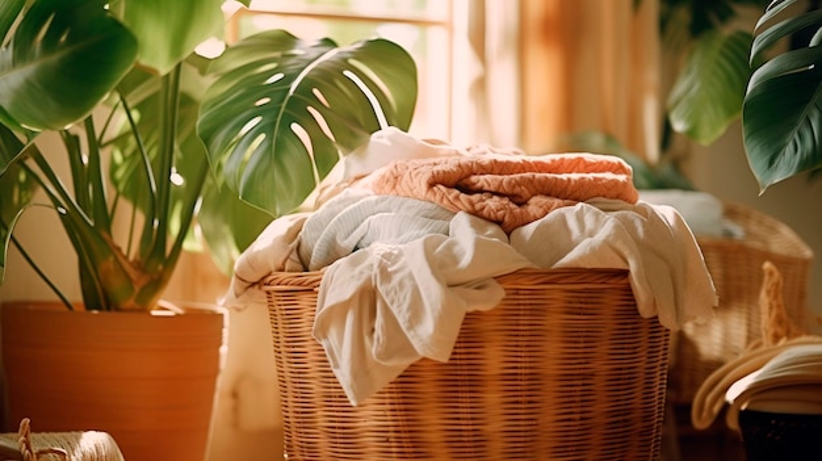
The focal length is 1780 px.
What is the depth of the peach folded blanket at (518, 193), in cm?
183.9
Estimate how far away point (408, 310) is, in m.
1.714
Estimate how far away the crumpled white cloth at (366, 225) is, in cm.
185.4
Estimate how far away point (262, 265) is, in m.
1.908
